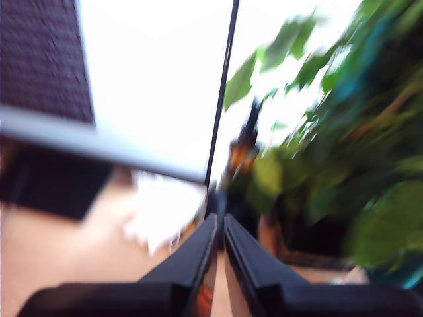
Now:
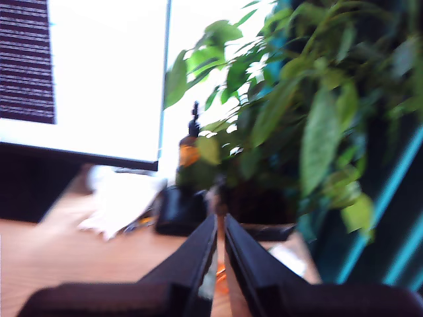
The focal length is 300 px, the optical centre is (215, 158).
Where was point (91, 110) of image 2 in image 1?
[133, 120]
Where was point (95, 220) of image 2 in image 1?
[136, 225]
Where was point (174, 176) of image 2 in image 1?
[221, 180]
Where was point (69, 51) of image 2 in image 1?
[108, 52]
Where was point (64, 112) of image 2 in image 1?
[102, 119]
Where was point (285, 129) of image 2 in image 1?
[374, 172]
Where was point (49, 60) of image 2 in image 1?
[84, 61]
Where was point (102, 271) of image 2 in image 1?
hidden
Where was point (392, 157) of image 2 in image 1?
out of view
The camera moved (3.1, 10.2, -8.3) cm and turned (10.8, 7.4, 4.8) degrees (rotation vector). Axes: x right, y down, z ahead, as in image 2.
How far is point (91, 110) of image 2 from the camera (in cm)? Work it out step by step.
In image 1: (133, 120)
Lens distortion: small
Corrected for the turn = (133, 120) rotated by (-10.8, -7.4, -4.8) degrees = (89, 185)
Shift in y = 185 - 110 = 75 px
Pixels from centre = 185 - 158 = 27 px
Depth = (focal length · move down - pixels from centre · move ahead) / shift = (300 · 10.2 - 27 · (-8.3)) / 75 = (3060 - (-224.1)) / 75 = 3284.1 / 75 = 43.8 cm
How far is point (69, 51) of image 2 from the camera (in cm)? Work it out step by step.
In image 1: (108, 52)
Lens distortion: small
Corrected for the turn = (108, 52) rotated by (-10.8, -7.4, -4.8) degrees = (62, 119)
Shift in y = 119 - 51 = 68 px
Pixels from centre = 119 - 158 = -39 px
Depth = (focal length · move down - pixels from centre · move ahead) / shift = (300 · 10.2 - (-39) · (-8.3)) / 68 = (3060 - 323.7) / 68 = 2736.3 / 68 = 40.2 cm
